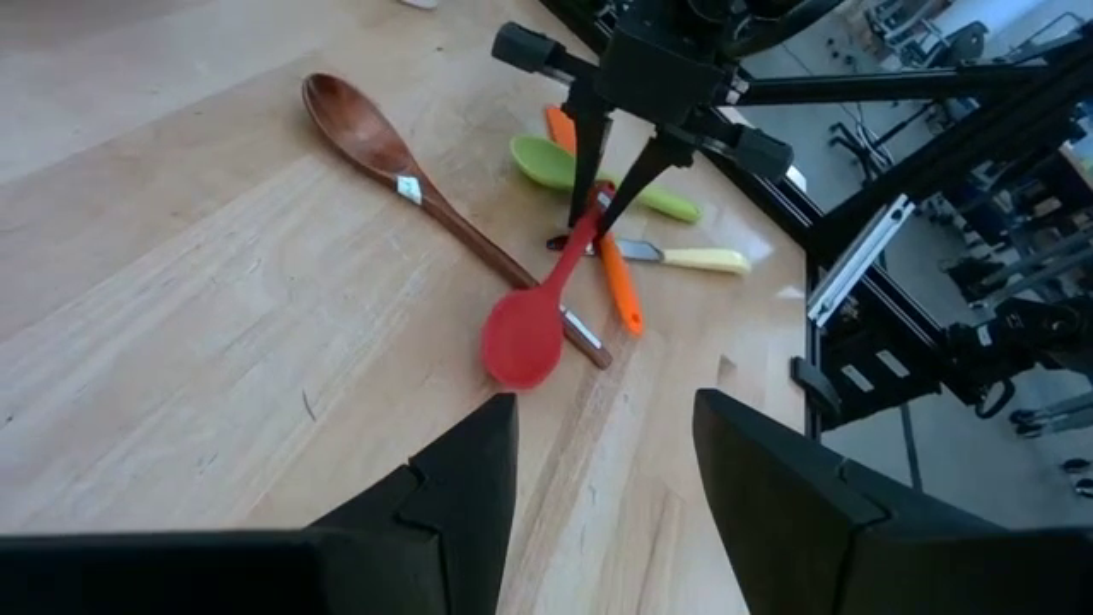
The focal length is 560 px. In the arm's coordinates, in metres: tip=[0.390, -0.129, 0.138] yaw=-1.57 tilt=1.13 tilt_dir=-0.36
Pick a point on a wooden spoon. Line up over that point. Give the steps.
Wooden spoon: pixel (347, 117)
Where the gripper would land: (344, 558)
Gap right in the image ≈ -0.054 m
Gap up in the image ≈ 0.212 m
Image right, in the arm's axes = (cos(yaw), sin(yaw)) = (cos(-1.57), sin(-1.57)) = (0.001, -1.000)
Image up, in the arm's axes = (-sin(yaw), cos(yaw)) = (1.000, 0.001)
Move = gap right × image right + gap up × image up = -0.054 × (0.001, -1.000) + 0.212 × (1.000, 0.001) = (0.212, 0.054) m
Target = tip + move = (0.390, -0.129) + (0.212, 0.054) = (0.602, -0.075) m
Length of the move = √(0.212² + 0.054²) = 0.219 m
Lined up before the move (within 0.02 m)? 0.219 ≥ 0.02, so no
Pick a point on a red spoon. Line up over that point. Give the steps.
Red spoon: pixel (521, 332)
Where the gripper would land: (344, 558)
Gap right in the image ≈ 0.056 m
Gap up in the image ≈ 0.111 m
Image right, in the arm's axes = (cos(yaw), sin(yaw)) = (cos(-1.57), sin(-1.57)) = (0.001, -1.000)
Image up, in the arm's axes = (-sin(yaw), cos(yaw)) = (1.000, 0.001)
Move = gap right × image right + gap up × image up = 0.056 × (0.001, -1.000) + 0.111 × (1.000, 0.001) = (0.111, -0.056) m
Target = tip + move = (0.390, -0.129) + (0.111, -0.056) = (0.501, -0.185) m
Length of the move = √(0.111² + (-0.056)²) = 0.124 m
Lined up before the move (within 0.02 m)? 0.124 ≥ 0.02, so no
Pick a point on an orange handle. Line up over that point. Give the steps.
Orange handle: pixel (620, 284)
Where the gripper would land: (344, 558)
Gap right in the image ≈ 0.132 m
Gap up in the image ≈ 0.183 m
Image right, in the arm's axes = (cos(yaw), sin(yaw)) = (cos(-1.57), sin(-1.57)) = (0.001, -1.000)
Image up, in the arm's axes = (-sin(yaw), cos(yaw)) = (1.000, 0.001)
Move = gap right × image right + gap up × image up = 0.132 × (0.001, -1.000) + 0.183 × (1.000, 0.001) = (0.183, -0.132) m
Target = tip + move = (0.390, -0.129) + (0.183, -0.132) = (0.573, -0.261) m
Length of the move = √(0.183² + (-0.132)²) = 0.226 m
Lined up before the move (within 0.02 m)? 0.226 ≥ 0.02, so no
